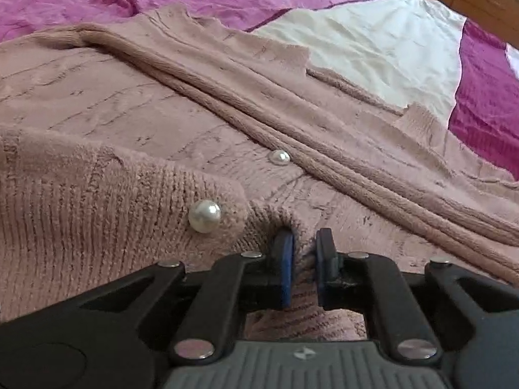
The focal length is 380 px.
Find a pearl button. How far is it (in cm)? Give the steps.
Position in the image: (205, 217)
Edge pixels: (205, 200), (205, 234)
Apparent size = 234 - 200 = 34 px
Physical size: about 1.3 cm
Distance = focal length * physical size / apparent size = 380 * 1.3 / 34 = 14.5 cm
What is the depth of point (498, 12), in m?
2.06
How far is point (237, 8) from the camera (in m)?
0.53
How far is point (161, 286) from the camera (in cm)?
7.6
